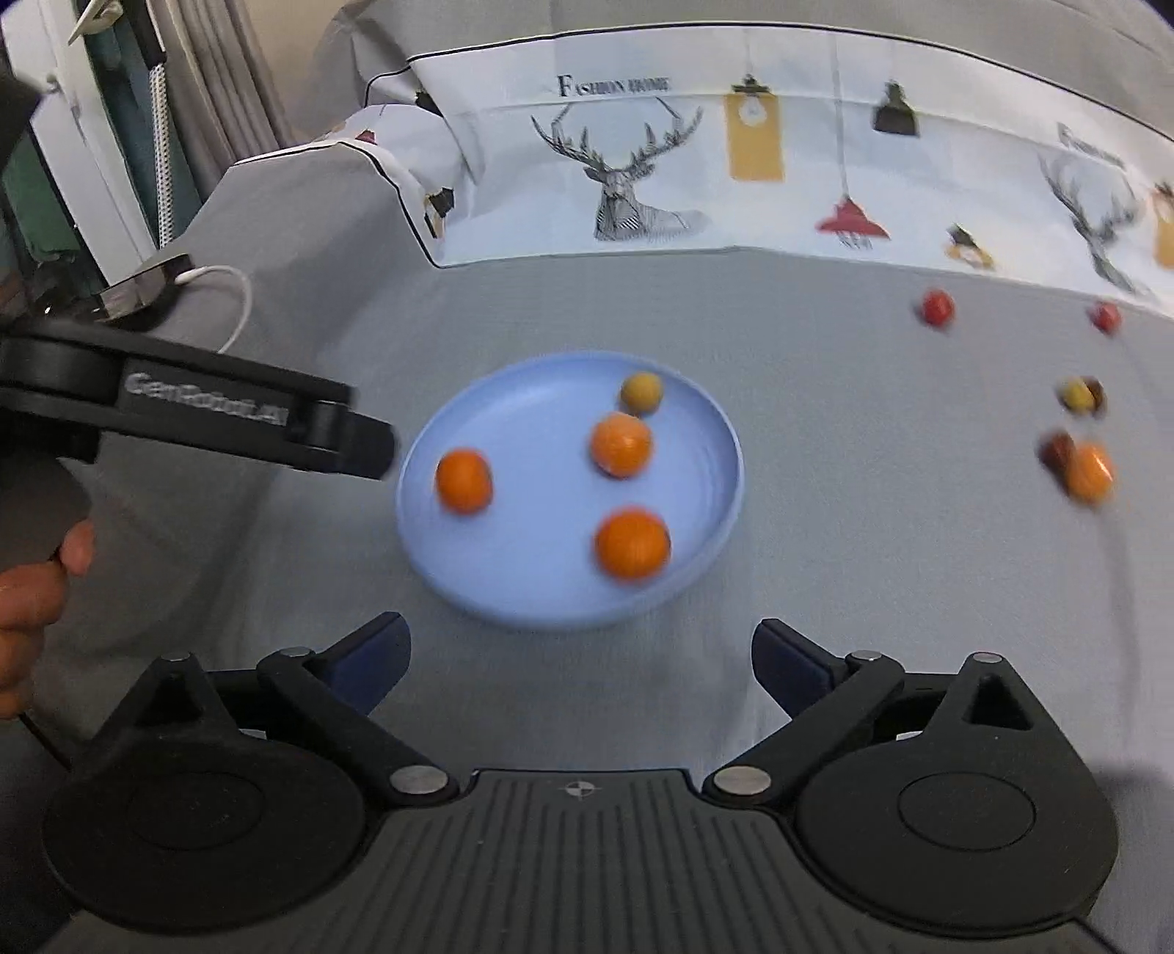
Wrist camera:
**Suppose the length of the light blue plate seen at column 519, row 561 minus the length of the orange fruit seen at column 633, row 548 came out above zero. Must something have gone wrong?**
No.

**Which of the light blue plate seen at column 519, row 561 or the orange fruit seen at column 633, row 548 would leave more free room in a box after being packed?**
The orange fruit.

